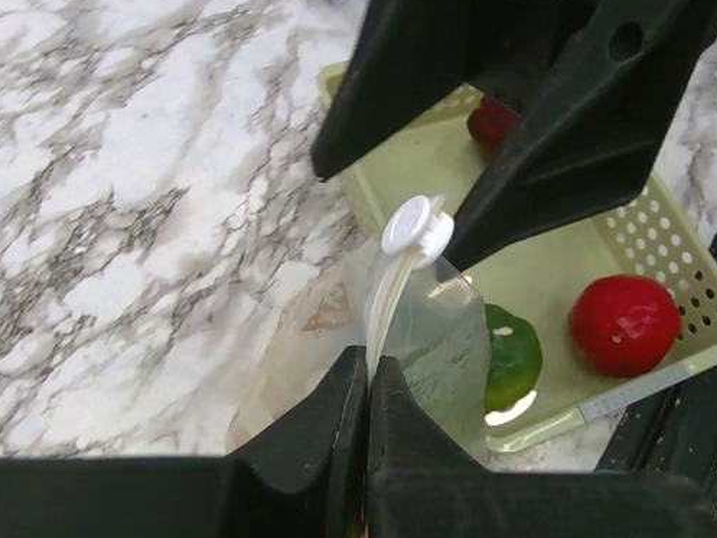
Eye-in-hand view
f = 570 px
Does the spot at [15, 146] appear deeper in the image than the spot at [400, 104]? Answer yes or no.
Answer: yes
What's the spatial distance between the spot at [524, 356] and the spot at [227, 313]?
Answer: 0.213m
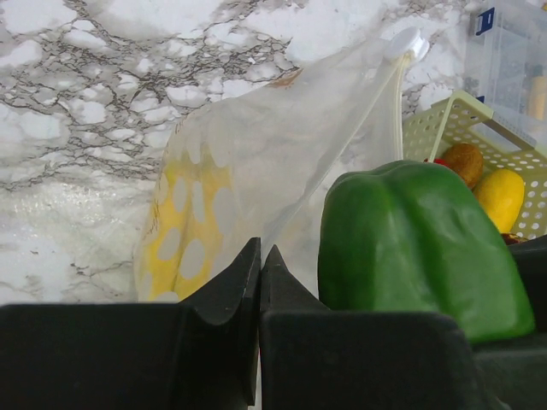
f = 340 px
Does the spot at [147, 230] appear deeper in the image than the spot at [447, 240]? Answer yes or no.
Answer: yes
What's the spatial distance between the spot at [38, 72] and the spot at [463, 125]?
Answer: 0.458m
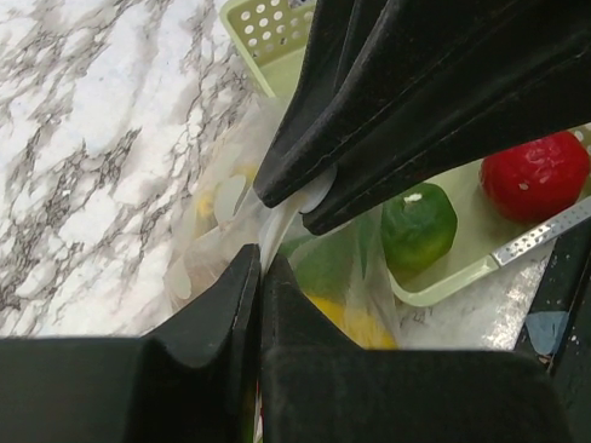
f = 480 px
Does the spot at [569, 298] appear deeper in the image than the spot at [239, 75]? Answer yes or no.
Answer: no
What's the spatial distance between the spot at [206, 79] and the spot at [161, 18]?
Answer: 0.104m
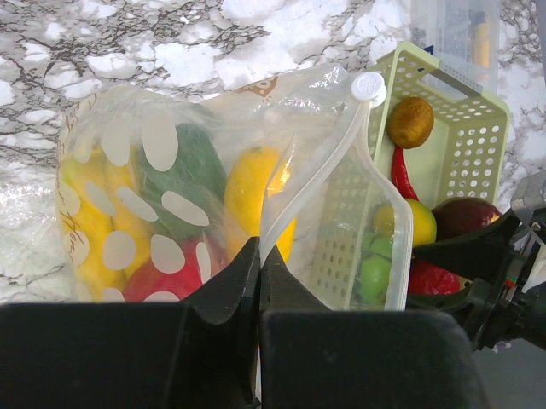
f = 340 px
Does the spot at [2, 220] appear deeper in the image than the spot at [416, 130]? Answer yes or no.
Answer: no
What's the spatial distance between the spot at [479, 127] and the spot at [416, 130]?
Answer: 0.118m
